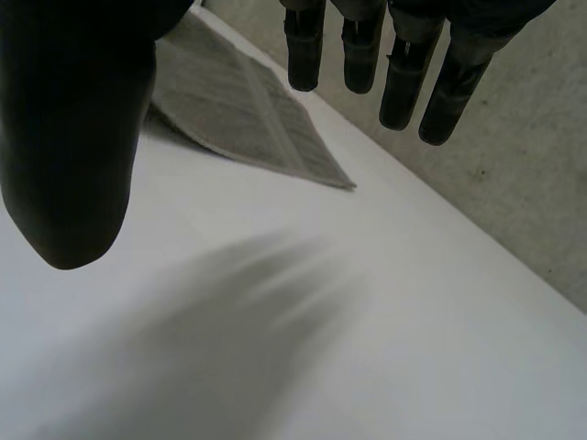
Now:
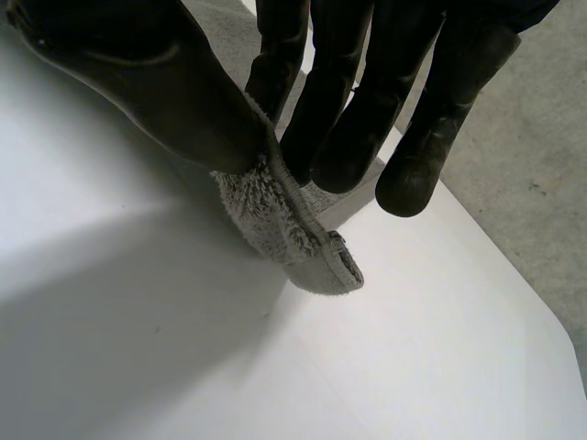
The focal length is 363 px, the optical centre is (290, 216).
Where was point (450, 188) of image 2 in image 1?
[511, 250]
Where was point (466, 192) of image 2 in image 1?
[529, 253]
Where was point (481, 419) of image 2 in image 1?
out of view
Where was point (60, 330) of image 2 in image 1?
out of view
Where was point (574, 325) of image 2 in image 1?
out of view
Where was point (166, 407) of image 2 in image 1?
out of view
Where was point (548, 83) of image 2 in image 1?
out of view
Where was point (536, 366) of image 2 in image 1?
out of view
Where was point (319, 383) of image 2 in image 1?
out of view
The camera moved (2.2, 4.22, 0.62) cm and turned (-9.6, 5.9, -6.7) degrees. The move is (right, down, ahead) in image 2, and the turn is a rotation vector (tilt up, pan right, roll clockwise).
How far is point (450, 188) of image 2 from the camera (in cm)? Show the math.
Match in image 1: (511, 250)
Lens distortion: small
Corrected for the turn = (511, 250) rotated by (9.6, -5.9, 6.7) degrees = (460, 211)
Parallax in y = 211 - 188 = 23 px
Pixels from centre = 211 - 216 = -5 px
Depth = (focal length * move down - pixels from centre * move ahead) / parallax = (363 * 4.22 - (-5) * 0.62) / 23 = (1531.86 - (-3.1)) / 23 = 1534.96 / 23 = 66.7 cm
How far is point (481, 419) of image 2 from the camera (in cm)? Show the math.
Match in image 1: out of view, so can't triangulate
Estimated depth ~ 27.9 cm
